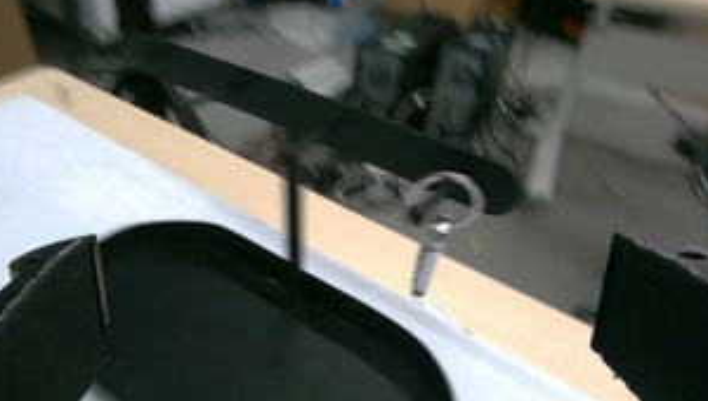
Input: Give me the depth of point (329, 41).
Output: About 257.9 cm.
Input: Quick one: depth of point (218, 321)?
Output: Roughly 37.3 cm from the viewpoint.
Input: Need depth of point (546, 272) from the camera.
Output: Approximately 151.7 cm.
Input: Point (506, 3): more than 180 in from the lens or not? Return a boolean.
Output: False
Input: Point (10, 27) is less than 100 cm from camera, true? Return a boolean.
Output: False
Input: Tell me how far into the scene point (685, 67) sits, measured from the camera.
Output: Approximately 160.0 cm.
